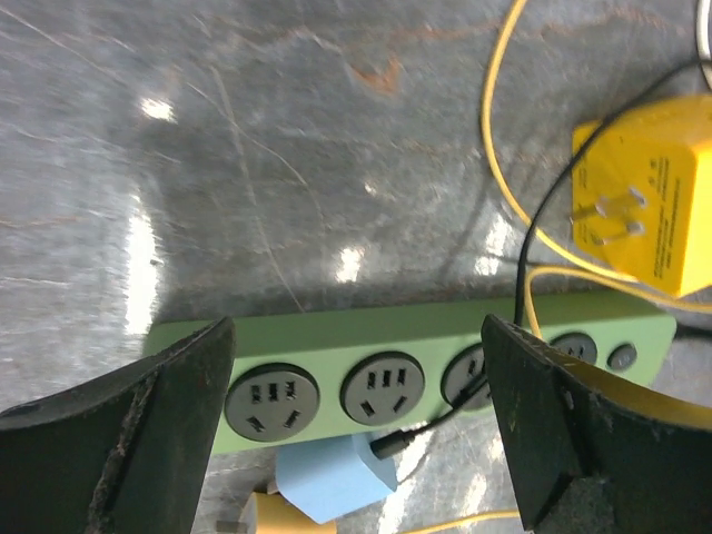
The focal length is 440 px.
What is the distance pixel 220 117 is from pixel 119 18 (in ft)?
0.129

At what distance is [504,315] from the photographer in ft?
0.668

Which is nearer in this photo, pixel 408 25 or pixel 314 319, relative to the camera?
pixel 408 25

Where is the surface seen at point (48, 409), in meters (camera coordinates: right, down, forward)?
(-0.051, 0.023, 0.071)

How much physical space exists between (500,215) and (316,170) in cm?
8.6

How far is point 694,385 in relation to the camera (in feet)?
0.975

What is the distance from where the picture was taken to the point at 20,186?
142 mm

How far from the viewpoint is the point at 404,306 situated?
0.660ft

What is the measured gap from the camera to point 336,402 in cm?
17.7

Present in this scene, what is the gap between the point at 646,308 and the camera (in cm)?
21.7

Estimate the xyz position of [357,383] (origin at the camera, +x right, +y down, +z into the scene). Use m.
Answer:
(-0.002, 0.045, 0.172)

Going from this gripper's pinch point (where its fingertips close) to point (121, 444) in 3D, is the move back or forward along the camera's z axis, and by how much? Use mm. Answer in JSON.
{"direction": "back", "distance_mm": 70}

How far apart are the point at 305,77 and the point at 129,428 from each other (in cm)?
12.3

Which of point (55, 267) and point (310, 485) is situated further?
point (310, 485)

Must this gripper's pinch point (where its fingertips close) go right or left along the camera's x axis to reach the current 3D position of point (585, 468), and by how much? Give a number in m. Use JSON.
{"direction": "right", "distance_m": 0.043}

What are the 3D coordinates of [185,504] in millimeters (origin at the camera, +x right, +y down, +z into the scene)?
(-44, 58, 107)

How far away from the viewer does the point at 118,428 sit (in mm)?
78

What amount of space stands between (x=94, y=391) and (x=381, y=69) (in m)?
0.135

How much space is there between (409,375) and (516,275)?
0.250 feet

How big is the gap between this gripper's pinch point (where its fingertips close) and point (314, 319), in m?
0.041

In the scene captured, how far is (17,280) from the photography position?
0.504 ft

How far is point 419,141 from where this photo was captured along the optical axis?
17.3 centimetres

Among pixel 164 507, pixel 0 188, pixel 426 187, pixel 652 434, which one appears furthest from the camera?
pixel 426 187

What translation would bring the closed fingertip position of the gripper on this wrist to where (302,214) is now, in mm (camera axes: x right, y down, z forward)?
(-22, -40, 23)

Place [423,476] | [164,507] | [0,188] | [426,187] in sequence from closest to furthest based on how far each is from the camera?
[164,507], [0,188], [426,187], [423,476]

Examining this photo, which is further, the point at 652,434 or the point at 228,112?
the point at 228,112

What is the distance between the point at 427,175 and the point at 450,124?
0.071 feet
